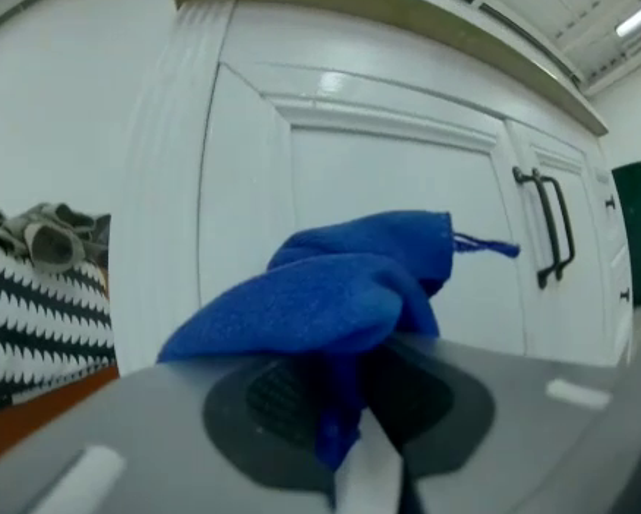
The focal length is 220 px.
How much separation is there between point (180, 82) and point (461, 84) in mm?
248

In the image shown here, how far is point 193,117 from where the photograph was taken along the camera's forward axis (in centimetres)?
10.3

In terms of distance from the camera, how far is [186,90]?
0.333ft

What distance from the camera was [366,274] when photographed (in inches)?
3.21

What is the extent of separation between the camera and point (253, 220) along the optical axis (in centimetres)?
11.0

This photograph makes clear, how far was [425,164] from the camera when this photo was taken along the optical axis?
139 mm

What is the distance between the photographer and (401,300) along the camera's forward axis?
0.290 ft

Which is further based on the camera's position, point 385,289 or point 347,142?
point 347,142

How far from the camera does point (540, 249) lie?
16.1cm

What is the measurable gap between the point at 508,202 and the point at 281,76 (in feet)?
0.711

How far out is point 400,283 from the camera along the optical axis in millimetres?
88

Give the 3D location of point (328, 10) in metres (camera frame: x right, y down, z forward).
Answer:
(0.003, -0.218, 0.123)

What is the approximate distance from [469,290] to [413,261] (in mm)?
81

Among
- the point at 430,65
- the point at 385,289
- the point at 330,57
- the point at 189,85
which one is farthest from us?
the point at 430,65

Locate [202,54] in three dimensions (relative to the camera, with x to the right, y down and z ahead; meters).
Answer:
(-0.085, -0.133, 0.103)

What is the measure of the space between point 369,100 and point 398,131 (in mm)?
31

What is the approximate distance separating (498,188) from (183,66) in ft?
0.881

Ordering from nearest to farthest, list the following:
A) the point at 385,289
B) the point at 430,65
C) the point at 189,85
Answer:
1. the point at 385,289
2. the point at 189,85
3. the point at 430,65

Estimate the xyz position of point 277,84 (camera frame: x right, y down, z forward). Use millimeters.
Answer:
(-30, -109, 114)

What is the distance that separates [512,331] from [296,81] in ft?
0.845

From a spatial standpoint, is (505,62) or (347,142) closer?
(347,142)

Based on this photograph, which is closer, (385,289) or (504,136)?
(385,289)

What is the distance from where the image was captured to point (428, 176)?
139mm
